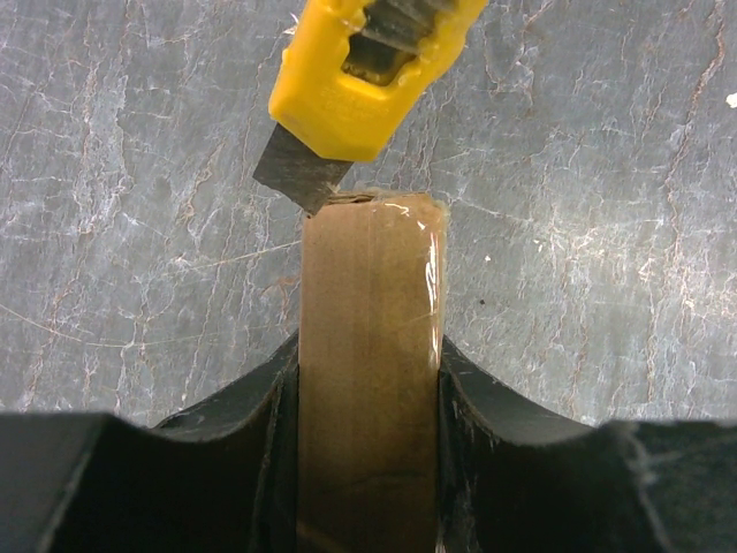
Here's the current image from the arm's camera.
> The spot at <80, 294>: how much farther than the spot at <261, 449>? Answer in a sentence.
It's 20.2 cm deeper.
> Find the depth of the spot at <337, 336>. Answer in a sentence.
It's roughly 10.3 cm from the lens.
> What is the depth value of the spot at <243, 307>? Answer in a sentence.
The camera is 25.0 cm from the spot at <243, 307>.
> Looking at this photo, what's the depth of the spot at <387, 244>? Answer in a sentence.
It's roughly 10.1 cm from the lens.
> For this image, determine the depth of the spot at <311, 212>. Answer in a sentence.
Its depth is about 10.6 cm.
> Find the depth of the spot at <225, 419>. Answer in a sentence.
The spot at <225, 419> sits about 7.5 cm away.
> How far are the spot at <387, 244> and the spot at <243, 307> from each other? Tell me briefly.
Roughly 16.8 cm in a straight line.
